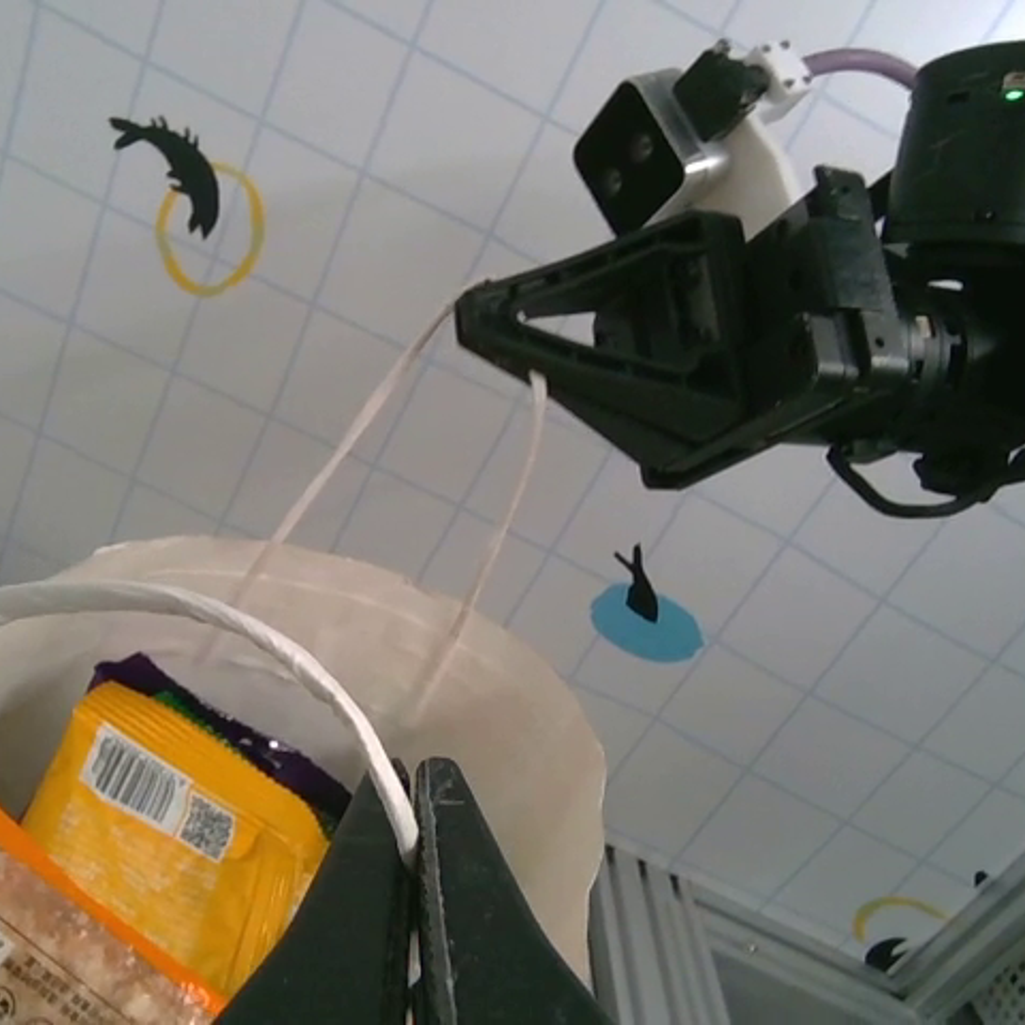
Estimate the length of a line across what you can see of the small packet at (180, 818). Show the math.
Actual span ≈ 5.4 cm
Opposite edges: (114, 910), (230, 749)
Span in the image = √((230 − 114)² + (910 − 749)²) = 198 px
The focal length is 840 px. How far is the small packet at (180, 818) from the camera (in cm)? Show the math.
Depth = focal length × actual span ÷ span in the image = 840 × 5.4 ÷ 198 = 22.9 cm
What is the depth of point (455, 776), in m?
0.088
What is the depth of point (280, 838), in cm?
24.2
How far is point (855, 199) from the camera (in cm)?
22.2
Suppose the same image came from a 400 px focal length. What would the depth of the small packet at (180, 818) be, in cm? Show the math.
Depth = focal length × actual span ÷ span in the image = 400 × 5.4 ÷ 198 = 10.9 cm
